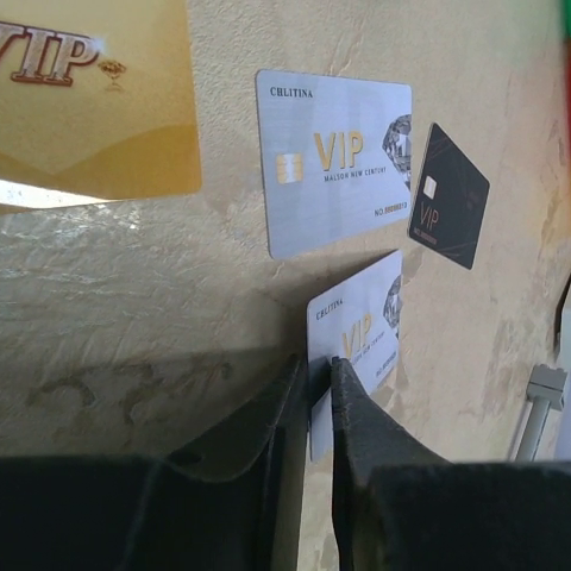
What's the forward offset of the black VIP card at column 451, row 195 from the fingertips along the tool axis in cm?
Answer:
11.2
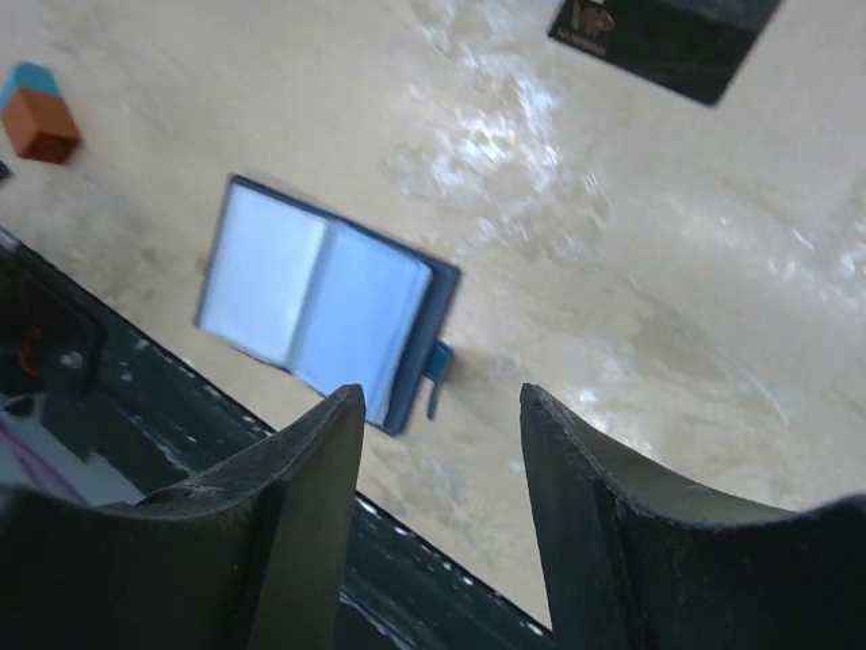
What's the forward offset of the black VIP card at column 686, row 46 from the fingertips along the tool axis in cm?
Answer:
15.7
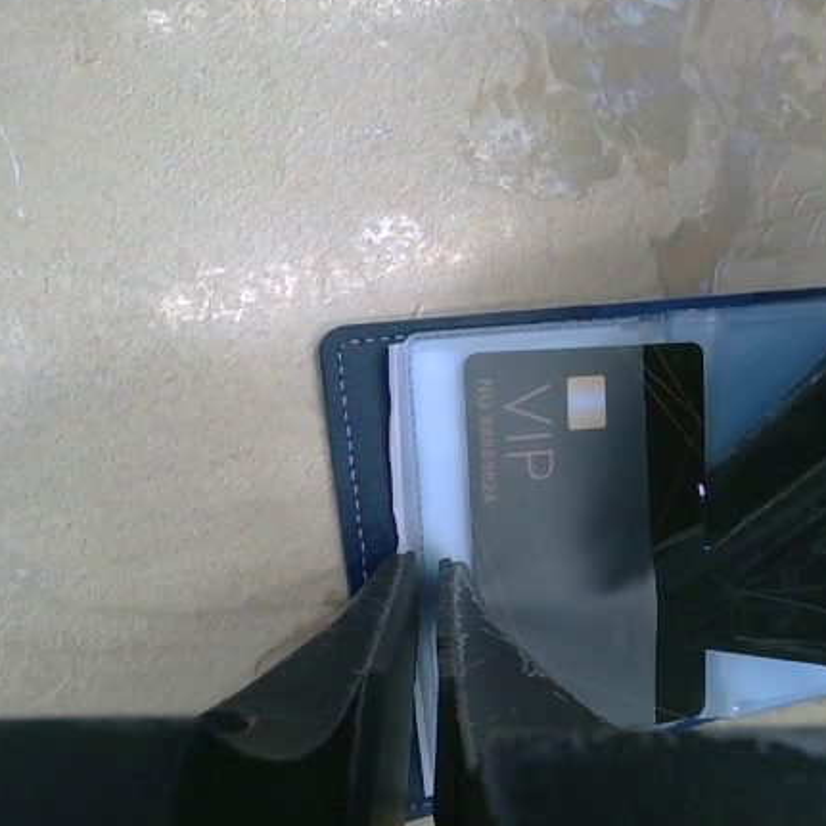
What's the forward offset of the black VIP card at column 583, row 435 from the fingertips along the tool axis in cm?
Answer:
2.5
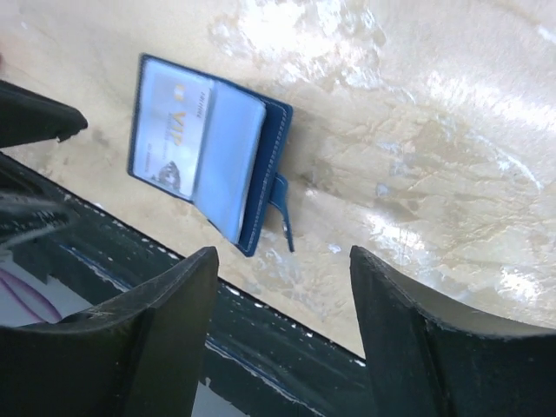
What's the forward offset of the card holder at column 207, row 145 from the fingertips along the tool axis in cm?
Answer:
11.9
